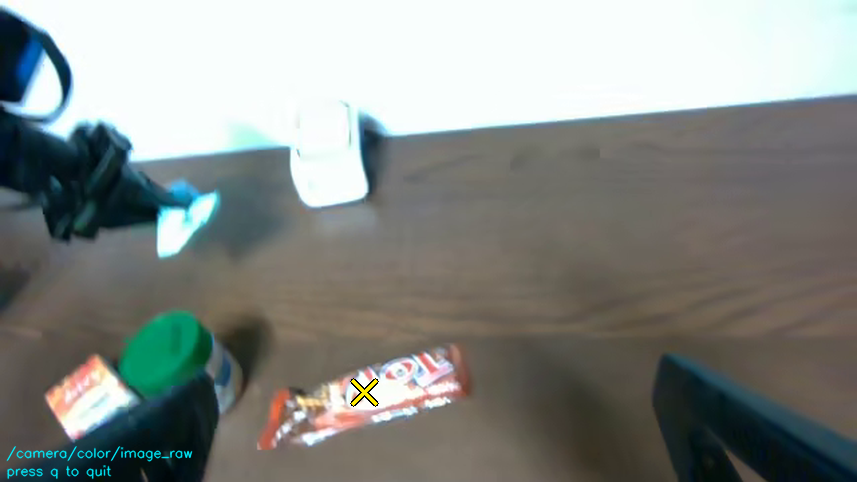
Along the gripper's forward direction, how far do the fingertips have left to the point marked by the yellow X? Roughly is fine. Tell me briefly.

About 0.20 m along the axis.

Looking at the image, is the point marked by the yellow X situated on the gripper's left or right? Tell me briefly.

Left!

